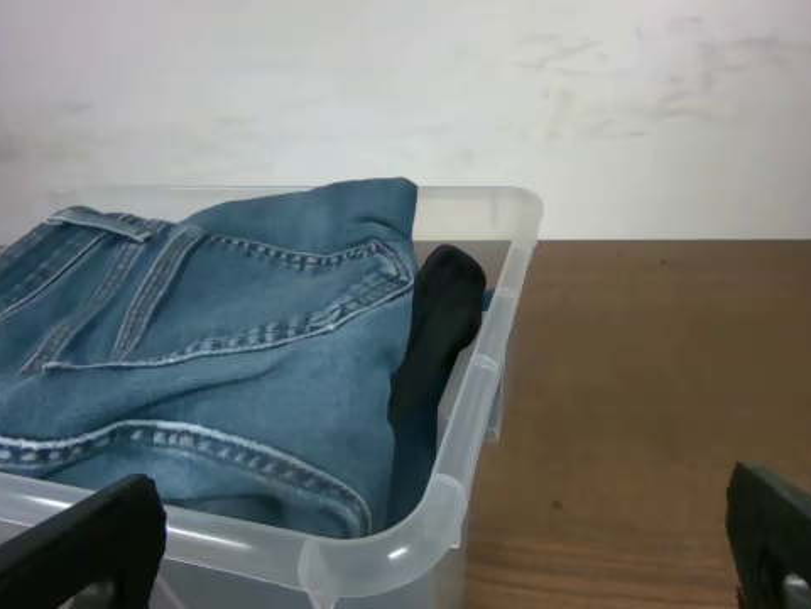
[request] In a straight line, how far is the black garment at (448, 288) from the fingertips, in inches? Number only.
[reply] 7.5
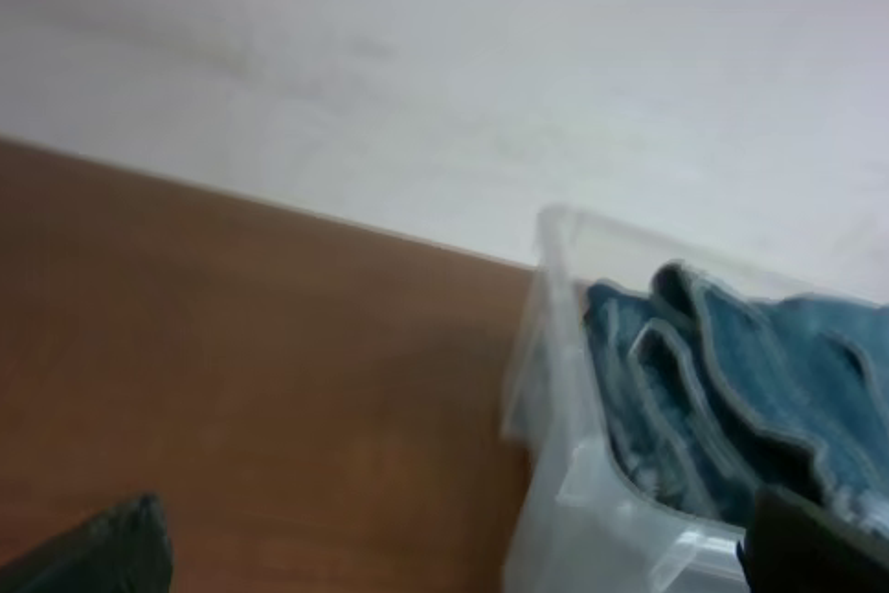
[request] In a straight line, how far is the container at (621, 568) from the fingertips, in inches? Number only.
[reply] 4.8
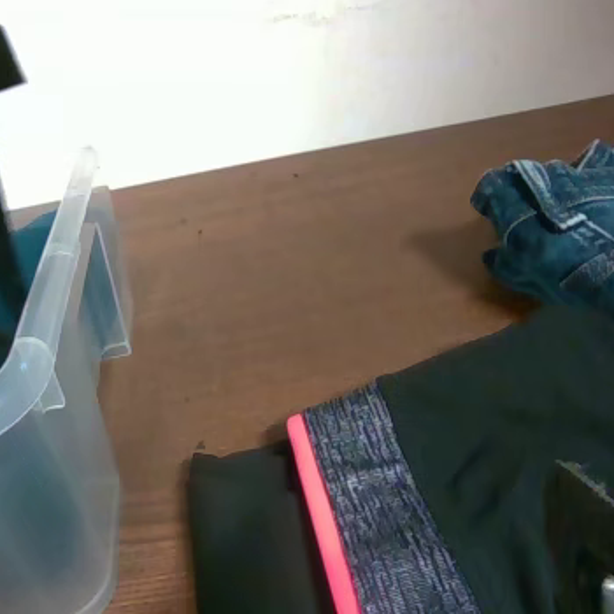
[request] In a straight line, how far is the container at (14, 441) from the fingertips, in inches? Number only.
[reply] 3.9
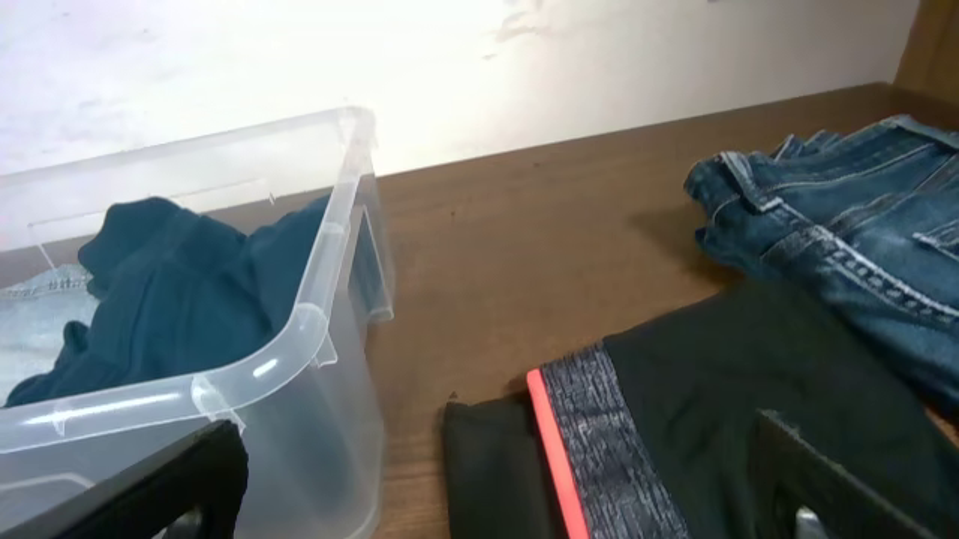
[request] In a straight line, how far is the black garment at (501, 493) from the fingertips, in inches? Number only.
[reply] 5.7
